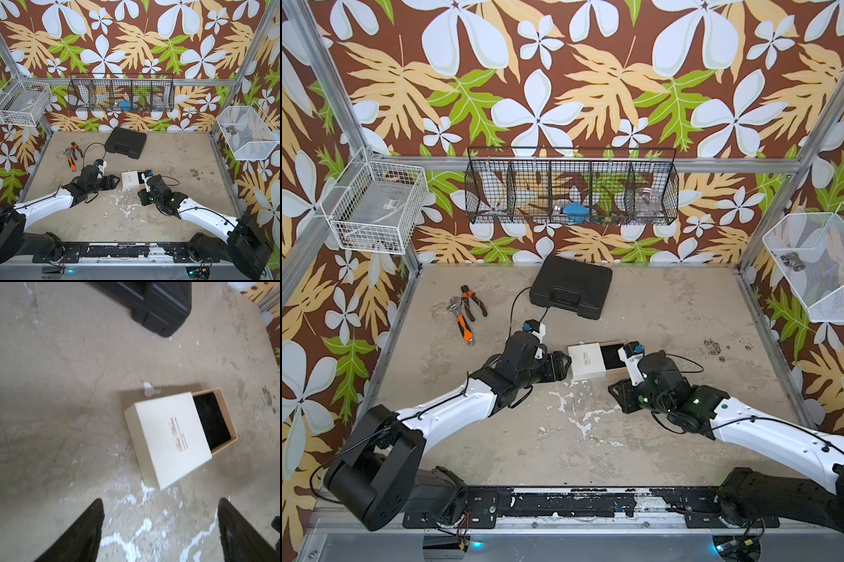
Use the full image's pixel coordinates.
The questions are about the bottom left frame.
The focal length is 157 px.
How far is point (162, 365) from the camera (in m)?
0.252
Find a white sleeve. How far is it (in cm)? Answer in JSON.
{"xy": [171, 440], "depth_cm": 18.5}
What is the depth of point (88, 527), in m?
0.075
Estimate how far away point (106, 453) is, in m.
0.176
